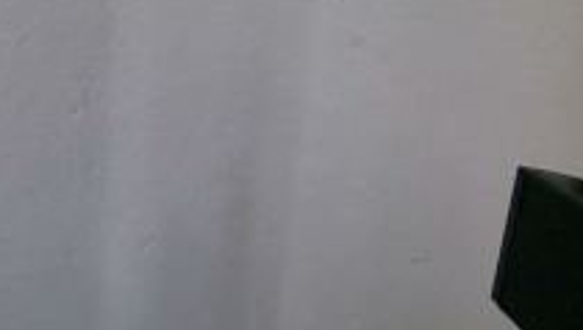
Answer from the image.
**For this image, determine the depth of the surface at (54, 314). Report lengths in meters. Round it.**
approx. 0.21 m

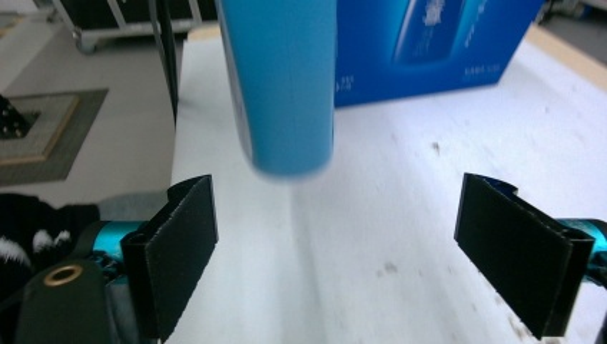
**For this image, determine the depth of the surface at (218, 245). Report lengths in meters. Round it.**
approx. 0.24 m

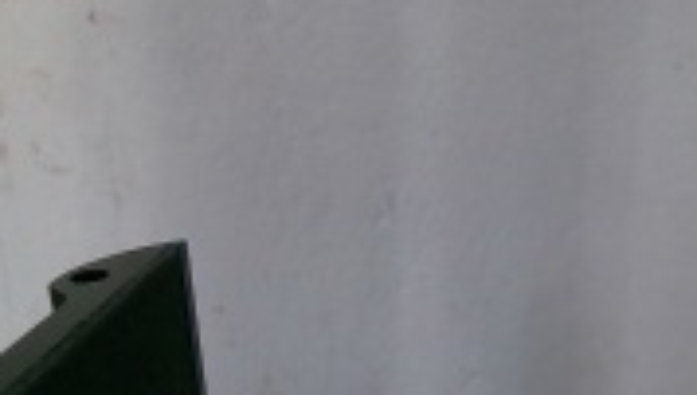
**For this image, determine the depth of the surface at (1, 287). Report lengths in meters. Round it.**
approx. 0.27 m

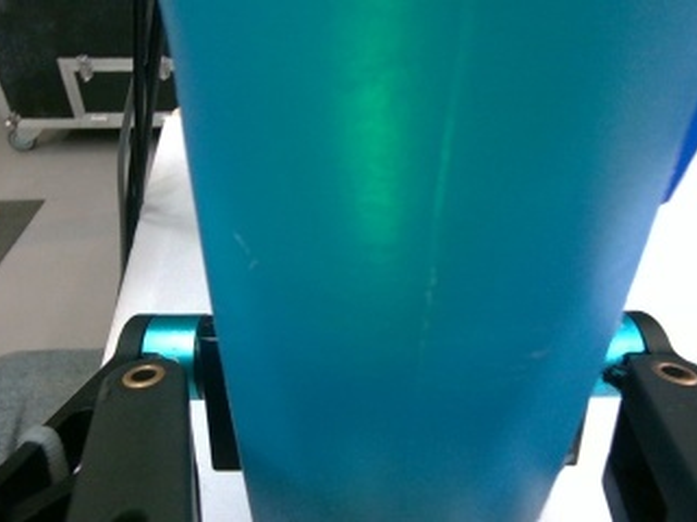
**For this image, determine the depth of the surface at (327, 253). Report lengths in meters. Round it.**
approx. 0.05 m

